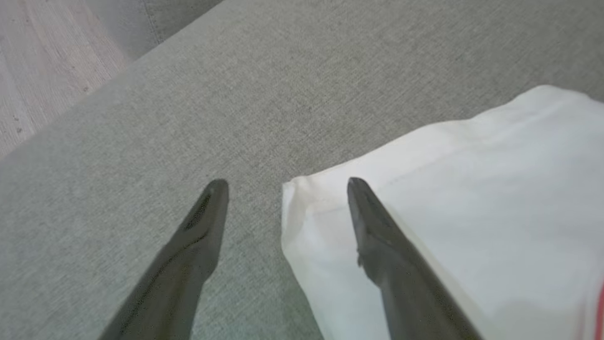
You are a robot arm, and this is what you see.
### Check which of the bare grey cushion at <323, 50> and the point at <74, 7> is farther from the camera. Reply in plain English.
Seen from the camera, of the bare grey cushion at <323, 50> and the point at <74, 7> the further one is the point at <74, 7>.

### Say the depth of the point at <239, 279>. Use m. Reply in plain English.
The distance between the lens and the point at <239, 279> is 0.123 m.

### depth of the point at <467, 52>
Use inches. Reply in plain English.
From where the picture was taken, the point at <467, 52> is about 5.8 in away.

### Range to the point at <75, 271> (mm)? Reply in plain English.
In this image, the depth of the point at <75, 271> is roughly 130 mm.

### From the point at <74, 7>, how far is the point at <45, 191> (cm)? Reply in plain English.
As the crow flies, the point at <74, 7> to the point at <45, 191> is 77.5 cm.

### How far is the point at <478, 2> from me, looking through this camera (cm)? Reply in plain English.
The z-distance from the camera to the point at <478, 2> is 15.9 cm.

